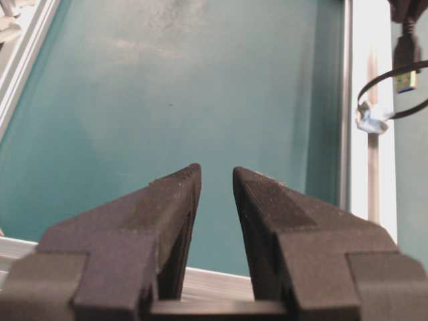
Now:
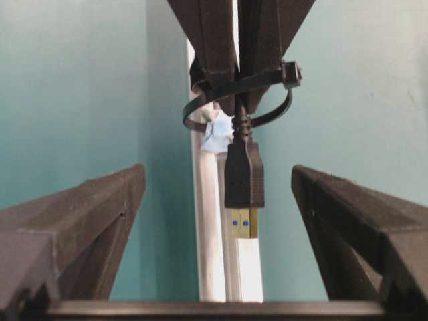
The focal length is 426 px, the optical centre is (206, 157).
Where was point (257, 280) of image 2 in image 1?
[393, 224]
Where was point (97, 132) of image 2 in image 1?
[271, 114]
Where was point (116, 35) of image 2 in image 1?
[290, 55]
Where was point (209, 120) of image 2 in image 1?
[367, 108]
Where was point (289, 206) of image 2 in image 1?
[409, 193]
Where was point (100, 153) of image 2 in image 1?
[271, 127]
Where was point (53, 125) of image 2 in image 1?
[240, 102]
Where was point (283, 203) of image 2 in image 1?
[404, 190]
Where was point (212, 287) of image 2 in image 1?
hidden
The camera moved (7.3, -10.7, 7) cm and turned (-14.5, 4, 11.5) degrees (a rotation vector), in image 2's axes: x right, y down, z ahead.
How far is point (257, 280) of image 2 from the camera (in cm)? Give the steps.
Match in image 1: (393, 224)
Lens distortion: small
With the camera's turn undone = (393, 224) rotated by (14.5, -4, -11.5) degrees = (358, 81)
Parallax in y = 81 - 280 = -199 px
Pixels from centre = 81 - 157 = -76 px
Depth = (focal length * move down - pixels from centre * move ahead) / parallax = (426 * (-10.7) - (-76) * 7) / (-199) = (-4558.2 - (-532)) / (-199) = -4026.2 / (-199) = 20.2 cm
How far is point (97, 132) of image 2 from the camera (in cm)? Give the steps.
Match in image 1: (271, 114)
Lens distortion: small
With the camera's turn undone = (271, 114) rotated by (14.5, -4, -11.5) degrees = (222, -9)
Parallax in y = -9 - 132 = -141 px
Pixels from centre = -9 - 157 = -166 px
Depth = (focal length * move down - pixels from centre * move ahead) / parallax = (426 * (-10.7) - (-166) * 7) / (-141) = (-4558.2 - (-1162)) / (-141) = -3396.2 / (-141) = 24.1 cm
